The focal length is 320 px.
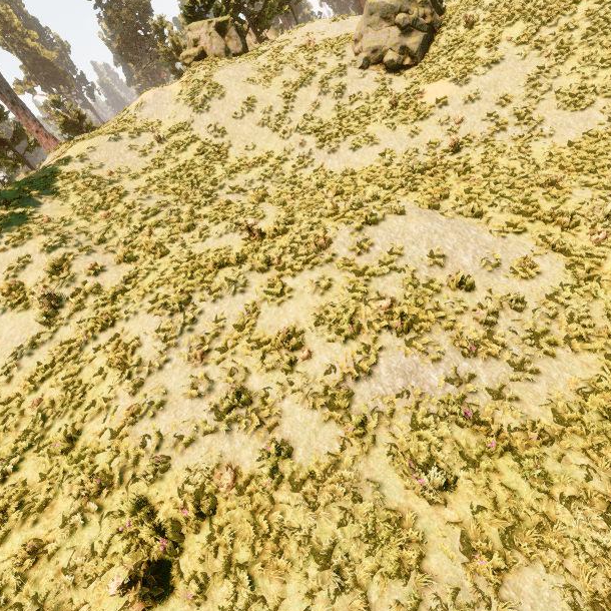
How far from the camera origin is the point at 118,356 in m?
8.27

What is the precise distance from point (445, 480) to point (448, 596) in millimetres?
1424

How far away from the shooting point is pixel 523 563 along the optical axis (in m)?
4.72

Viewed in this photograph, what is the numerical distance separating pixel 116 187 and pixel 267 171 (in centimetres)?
679

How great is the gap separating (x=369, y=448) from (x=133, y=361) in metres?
6.10

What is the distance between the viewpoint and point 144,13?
167 feet

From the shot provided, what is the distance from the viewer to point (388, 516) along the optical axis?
5.27m

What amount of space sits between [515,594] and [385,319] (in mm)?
5030

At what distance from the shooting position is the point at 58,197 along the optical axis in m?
13.6

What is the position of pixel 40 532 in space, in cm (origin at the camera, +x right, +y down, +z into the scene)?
(-485, 415, 581)

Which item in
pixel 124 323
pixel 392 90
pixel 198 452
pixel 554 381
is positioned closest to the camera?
pixel 198 452

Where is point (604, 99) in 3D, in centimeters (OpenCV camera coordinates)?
(1222, -843, 1328)

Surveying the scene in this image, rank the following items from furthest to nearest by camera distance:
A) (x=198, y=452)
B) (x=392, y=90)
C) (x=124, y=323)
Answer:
(x=392, y=90)
(x=124, y=323)
(x=198, y=452)

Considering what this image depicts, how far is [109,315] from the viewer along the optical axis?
30.1 feet

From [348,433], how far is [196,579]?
3356 mm

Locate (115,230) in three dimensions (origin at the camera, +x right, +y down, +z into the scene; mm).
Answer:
(-7487, -2944, 12452)

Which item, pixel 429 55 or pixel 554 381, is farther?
pixel 429 55

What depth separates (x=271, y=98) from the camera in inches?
680

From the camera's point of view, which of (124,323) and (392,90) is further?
(392,90)

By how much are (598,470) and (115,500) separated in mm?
8733

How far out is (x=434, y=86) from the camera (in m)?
15.4

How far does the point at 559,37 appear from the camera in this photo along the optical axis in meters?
14.7
